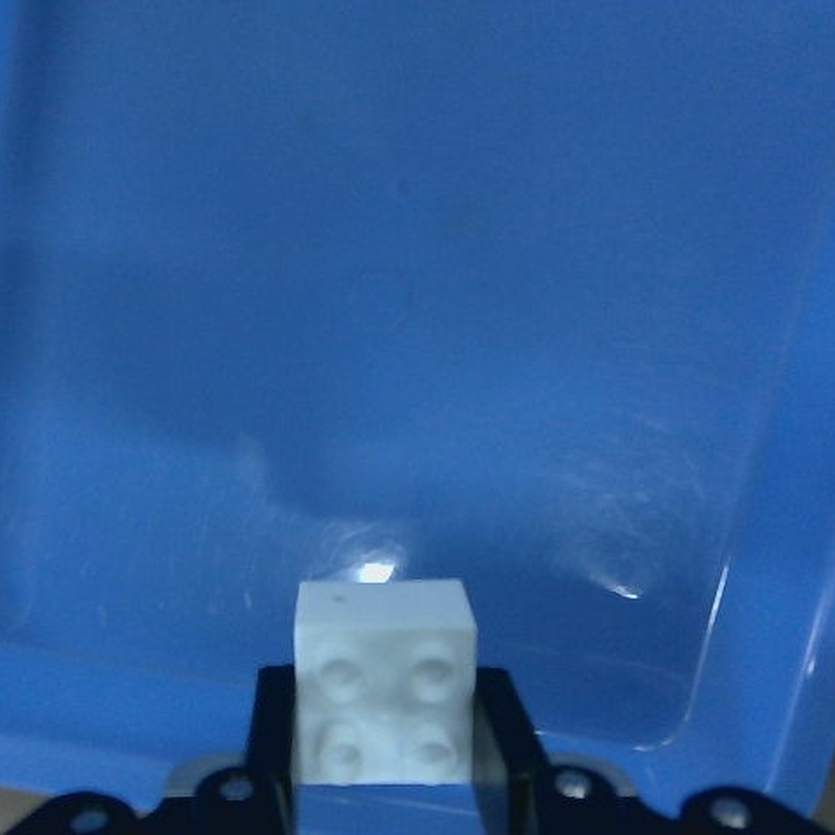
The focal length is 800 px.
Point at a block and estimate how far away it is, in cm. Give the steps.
Position in the image: (387, 651)
Endpoints: (385, 583), (385, 781)
Size in the image = 781 - 583 = 198 px
Physical size: about 3.5 cm
Depth = focal length * physical size / size in the image = 800 * 3.5 / 198 = 14.1 cm
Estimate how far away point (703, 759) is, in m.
0.230
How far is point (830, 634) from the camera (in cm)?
19.9
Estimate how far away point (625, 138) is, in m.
0.207
